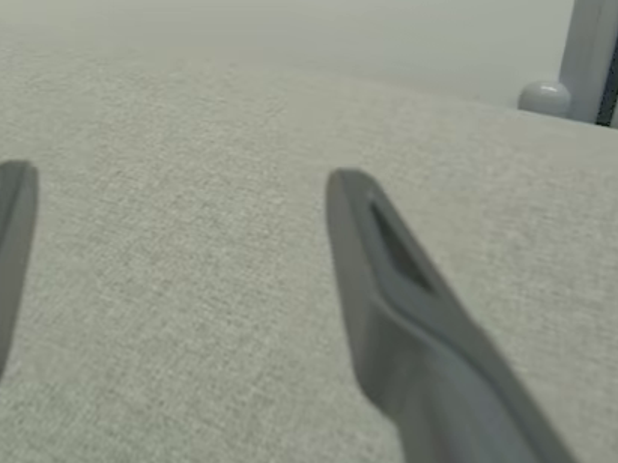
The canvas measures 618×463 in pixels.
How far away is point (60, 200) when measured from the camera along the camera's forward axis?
27.5cm

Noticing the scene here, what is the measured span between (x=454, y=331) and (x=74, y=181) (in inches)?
9.16

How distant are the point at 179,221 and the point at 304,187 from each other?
5.2 cm

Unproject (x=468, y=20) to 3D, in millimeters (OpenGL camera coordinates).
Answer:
(129, 175, -616)

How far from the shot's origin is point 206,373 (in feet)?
0.703

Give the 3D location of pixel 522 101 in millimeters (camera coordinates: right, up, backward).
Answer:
(174, 110, -637)

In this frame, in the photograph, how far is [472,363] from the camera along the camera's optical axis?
0.263 ft

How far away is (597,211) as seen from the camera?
287 mm

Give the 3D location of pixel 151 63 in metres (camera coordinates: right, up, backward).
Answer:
(-0.089, 0.094, -0.397)

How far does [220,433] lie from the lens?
199 mm

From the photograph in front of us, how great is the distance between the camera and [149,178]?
290 millimetres

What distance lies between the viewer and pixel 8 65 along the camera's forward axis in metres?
0.385

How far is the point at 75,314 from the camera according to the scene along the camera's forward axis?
0.749 feet

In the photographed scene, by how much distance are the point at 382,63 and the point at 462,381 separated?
61.6 centimetres

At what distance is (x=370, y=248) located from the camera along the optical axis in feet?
0.306
